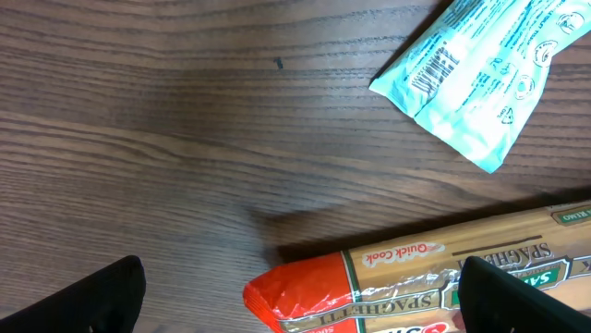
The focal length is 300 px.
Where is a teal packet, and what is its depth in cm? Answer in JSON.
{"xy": [464, 81], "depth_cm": 16.0}
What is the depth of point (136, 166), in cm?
20.3
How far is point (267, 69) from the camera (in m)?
0.182
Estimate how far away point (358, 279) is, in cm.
18.4
